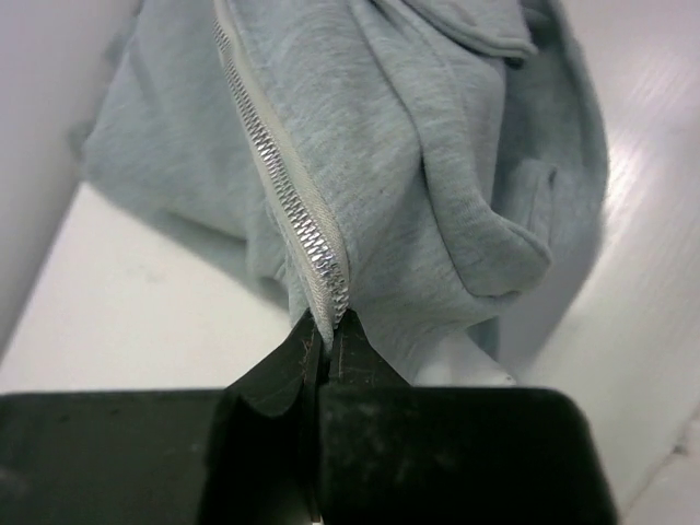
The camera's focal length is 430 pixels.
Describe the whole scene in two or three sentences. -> A black two-fingered gripper is pinching the end of a metal zipper strip on a soft grey garment. The bunched fabric lies over a pale, smooth surface, with some light reflecting off it on the right.
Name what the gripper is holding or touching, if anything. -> The zipper edge of a grey garment
how far away is pixel (442, 205) from the camera in this shot
Answer in centimeters. -> 16.3 cm
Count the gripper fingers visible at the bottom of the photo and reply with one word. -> Two
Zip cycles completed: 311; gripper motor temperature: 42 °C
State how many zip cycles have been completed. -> 311 zip cycles have been completed.
